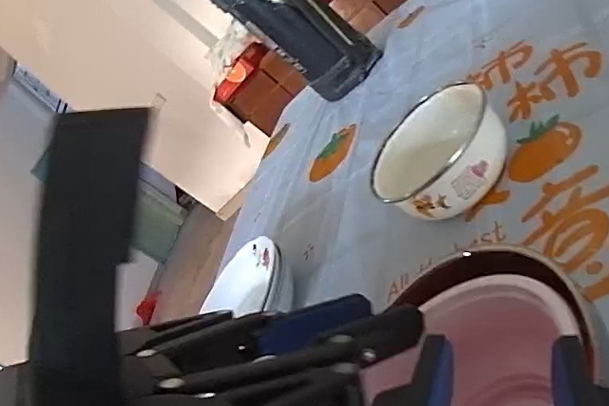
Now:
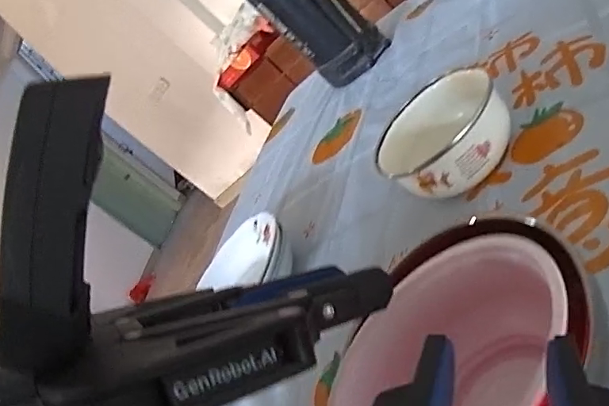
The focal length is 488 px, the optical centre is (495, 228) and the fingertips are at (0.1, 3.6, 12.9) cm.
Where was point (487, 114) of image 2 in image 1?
[482, 131]
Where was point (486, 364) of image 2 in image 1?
[494, 402]
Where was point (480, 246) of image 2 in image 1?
[484, 285]
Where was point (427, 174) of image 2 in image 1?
[423, 197]
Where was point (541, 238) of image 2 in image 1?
[544, 274]
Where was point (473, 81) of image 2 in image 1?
[466, 96]
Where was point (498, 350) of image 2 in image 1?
[506, 389]
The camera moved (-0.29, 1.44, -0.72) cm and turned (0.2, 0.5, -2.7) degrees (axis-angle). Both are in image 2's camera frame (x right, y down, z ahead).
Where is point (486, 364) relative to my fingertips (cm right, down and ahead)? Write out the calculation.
In image 1: (494, 402)
Lens distortion: too large to triangulate
Depth by eye ≈ 20.5 cm
Right of the camera ≈ -0.4 cm
Down from the camera ≈ 5.9 cm
Offset = (right, down, depth) - fingertips = (-0.4, 5.9, 20.5) - (0.1, 3.6, 12.9) = (-0.5, 2.3, 7.6) cm
Would closing now pinch that exact spot? no
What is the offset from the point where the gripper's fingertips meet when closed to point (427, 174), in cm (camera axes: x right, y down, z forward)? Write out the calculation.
In image 1: (423, 197)
Lens distortion: small
Corrected for the turn = (423, 197) rotated by (-0.2, -0.5, 2.7) degrees = (420, 195)
Shift in y = 195 - 174 = 21 px
Pixels from centre = 195 - 228 = -33 px
Depth = (focal length * move down - pixels from centre * move ahead) / shift = (488 * 1.44 - (-33) * (-0.72)) / 21 = (702.72 - 23.76) / 21 = 678.96 / 21 = 32.3 cm
Right of the camera ≈ -4.6 cm
Down from the camera ≈ -3.7 cm
Offset = (right, down, depth) - fingertips = (-4.6, -3.7, 32.3) - (0.1, 3.6, 12.9) = (-4.7, -7.3, 19.4) cm
Would closing now pinch that exact spot? no
